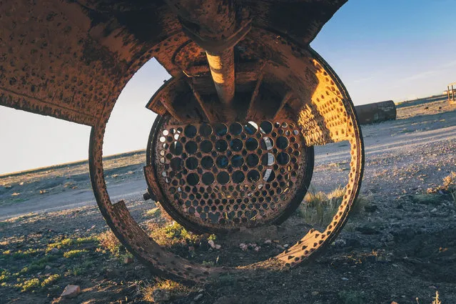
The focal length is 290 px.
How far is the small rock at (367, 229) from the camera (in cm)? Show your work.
Opposite edges: (355, 229), (379, 231)
Real size ~ 34.9 cm
Size in pixels = sqrt((379 - 355)**2 + (231 - 229)**2) = 24 px
Depth = focal length * real size / size in pixels = 290 * 34.9 / 24 = 421.7 cm
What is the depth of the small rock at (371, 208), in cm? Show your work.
Opposite edges: (364, 208), (377, 208)
Real size ~ 23.8 cm
Size in pixels = 377 - 364 = 13 px
Depth = focal length * real size / size in pixels = 290 * 23.8 / 13 = 530.9 cm
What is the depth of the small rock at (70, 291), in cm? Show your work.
Opposite edges: (62, 292), (80, 291)
Real size ~ 20.7 cm
Size in pixels = sqrt((80 - 62)**2 + (292 - 291)**2) = 18 px
Depth = focal length * real size / size in pixels = 290 * 20.7 / 18 = 333.5 cm
